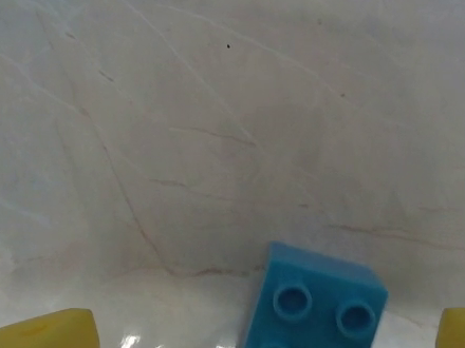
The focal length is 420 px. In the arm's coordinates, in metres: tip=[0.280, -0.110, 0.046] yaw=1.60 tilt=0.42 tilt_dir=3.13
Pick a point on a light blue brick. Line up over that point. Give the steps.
Light blue brick: at (307, 335)
Where the gripper would land: (265, 312)
Error right in the picture ≈ 0.010 m
Error up in the picture ≈ -0.005 m
Picture right, in the arm's axes = (cos(yaw), sin(yaw)) = (cos(1.60), sin(1.60)) = (-0.029, 1.000)
Picture up, in the arm's axes = (-sin(yaw), cos(yaw)) = (-1.000, -0.029)
Move = error right × picture right + error up × picture up = 0.010 × (-0.029, 1.000) + (-0.005) × (-1.000, -0.029) = (0.005, 0.010) m
Target = tip + move = (0.280, -0.110) + (0.005, 0.010) = (0.285, -0.100) m
Distance to move = √(0.005² + 0.010²) = 0.011 m
Lined up to begin with (within 0.02 m)? 0.011 < 0.02, so yes
